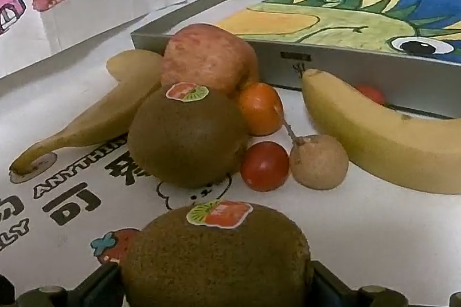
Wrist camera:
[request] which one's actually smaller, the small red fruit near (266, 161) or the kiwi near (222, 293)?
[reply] the small red fruit
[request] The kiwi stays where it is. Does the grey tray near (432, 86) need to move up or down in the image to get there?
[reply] down
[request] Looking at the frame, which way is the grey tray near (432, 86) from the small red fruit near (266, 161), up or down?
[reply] up
